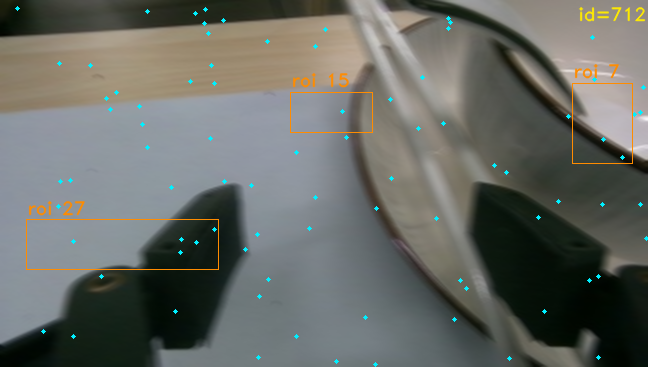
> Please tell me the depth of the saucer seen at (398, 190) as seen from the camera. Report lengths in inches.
5.2 in
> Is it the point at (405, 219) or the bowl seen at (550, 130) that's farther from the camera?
the point at (405, 219)
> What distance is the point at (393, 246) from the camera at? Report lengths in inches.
5.2 in
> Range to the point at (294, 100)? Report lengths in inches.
6.8 in
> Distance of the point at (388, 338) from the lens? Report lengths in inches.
4.5 in
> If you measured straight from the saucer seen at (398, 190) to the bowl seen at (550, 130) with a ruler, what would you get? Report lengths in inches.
2.4 in
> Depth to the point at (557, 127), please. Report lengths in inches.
2.9 in
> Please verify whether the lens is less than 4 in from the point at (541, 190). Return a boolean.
true
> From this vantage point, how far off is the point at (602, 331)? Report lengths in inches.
2.4 in
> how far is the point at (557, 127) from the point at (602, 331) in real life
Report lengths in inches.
1.7 in
